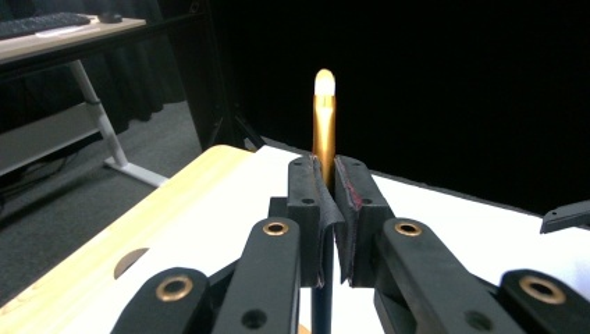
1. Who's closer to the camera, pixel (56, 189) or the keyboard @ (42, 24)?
the keyboard @ (42, 24)
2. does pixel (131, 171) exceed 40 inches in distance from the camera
yep
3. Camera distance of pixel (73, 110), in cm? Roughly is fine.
about 136 centimetres
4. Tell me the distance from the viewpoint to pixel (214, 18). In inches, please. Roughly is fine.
about 43 inches
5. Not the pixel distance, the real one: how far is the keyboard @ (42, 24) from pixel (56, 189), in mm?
about 837 millimetres
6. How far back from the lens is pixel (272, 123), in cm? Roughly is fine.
about 123 centimetres
